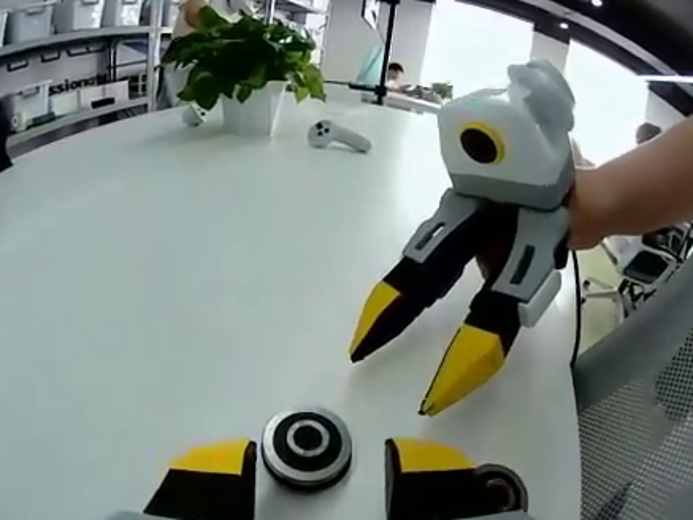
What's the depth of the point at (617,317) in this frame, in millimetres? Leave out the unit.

1804

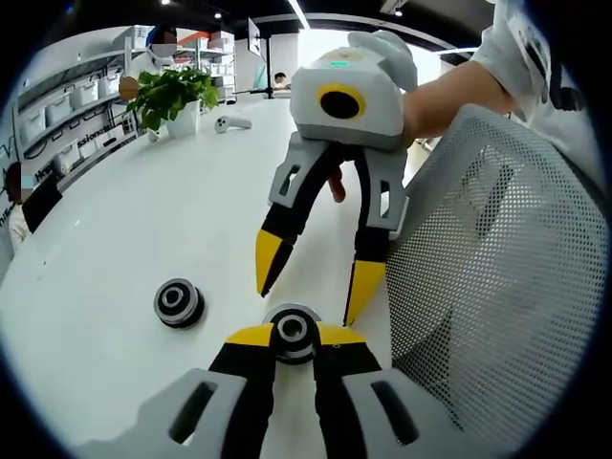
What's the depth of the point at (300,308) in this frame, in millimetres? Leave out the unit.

137

